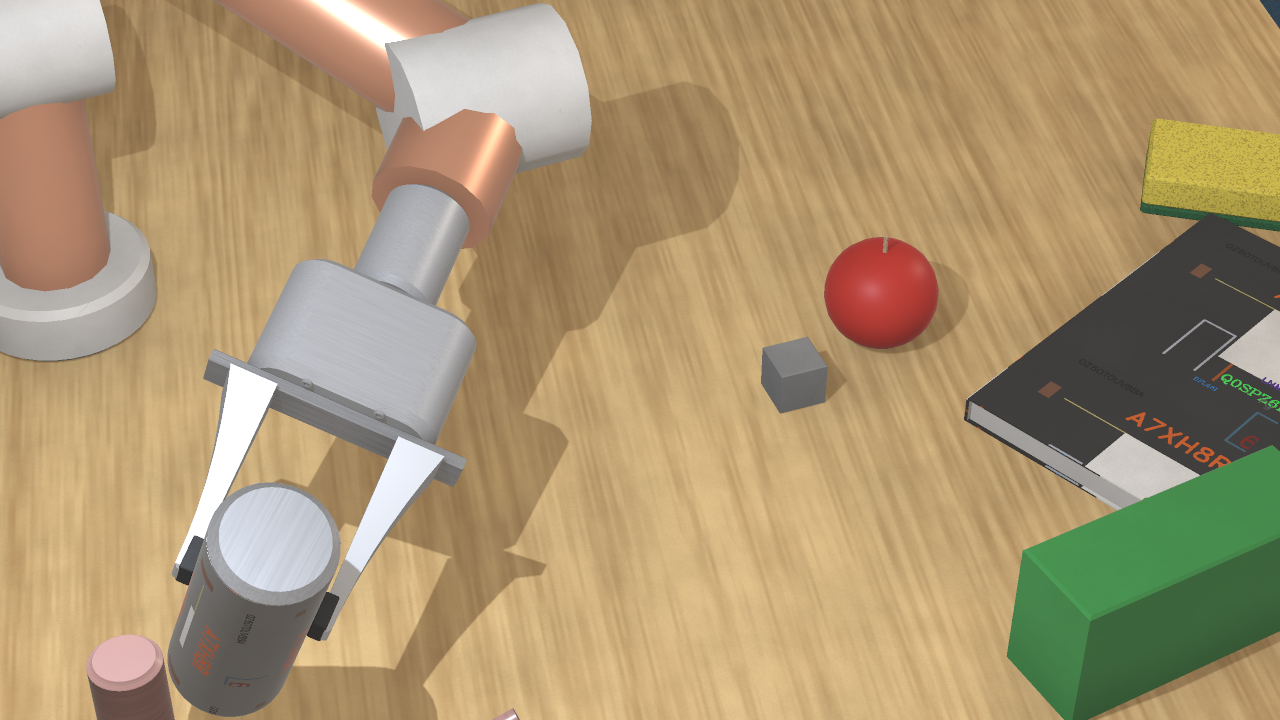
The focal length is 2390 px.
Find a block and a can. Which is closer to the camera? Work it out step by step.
Block: at (794, 375), depth ~ 124.7 cm
Can: at (252, 598), depth ~ 93.0 cm
Depths: 93.0 < 124.7
Closer to the camera: can
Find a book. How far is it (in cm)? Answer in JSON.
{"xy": [1152, 372], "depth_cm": 126.4}
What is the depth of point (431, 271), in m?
1.081
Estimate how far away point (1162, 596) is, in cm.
106.9
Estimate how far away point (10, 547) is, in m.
1.184
